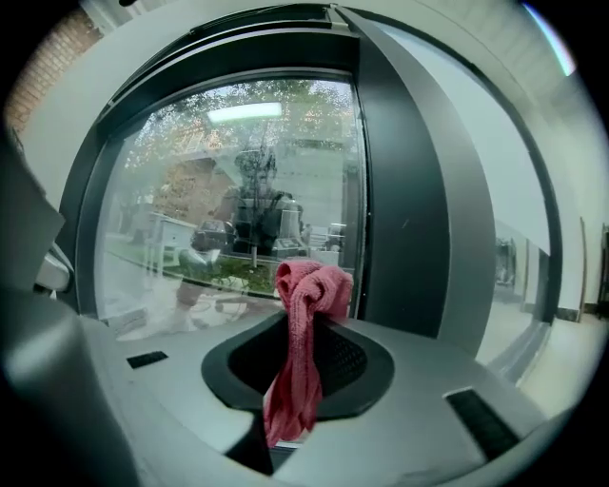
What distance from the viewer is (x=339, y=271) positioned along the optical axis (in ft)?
0.338

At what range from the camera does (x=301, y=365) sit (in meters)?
0.086

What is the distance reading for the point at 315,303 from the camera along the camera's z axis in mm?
92

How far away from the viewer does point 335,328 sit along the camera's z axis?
2.95 inches

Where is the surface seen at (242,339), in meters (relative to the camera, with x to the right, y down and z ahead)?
(-0.030, 0.049, 0.061)

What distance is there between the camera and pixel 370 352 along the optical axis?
0.050 metres

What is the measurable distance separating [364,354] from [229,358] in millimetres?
58

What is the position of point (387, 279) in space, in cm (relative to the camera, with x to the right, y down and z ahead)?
(7.3, 3.3, 11.1)

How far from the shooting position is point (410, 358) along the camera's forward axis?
39 mm

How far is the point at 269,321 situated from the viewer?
0.083 metres

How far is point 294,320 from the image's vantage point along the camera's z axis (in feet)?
0.292

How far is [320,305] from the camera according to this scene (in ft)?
0.298

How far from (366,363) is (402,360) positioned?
14 millimetres

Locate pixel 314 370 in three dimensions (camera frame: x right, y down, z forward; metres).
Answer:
(0.009, 0.097, 0.086)

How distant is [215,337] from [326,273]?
0.077m
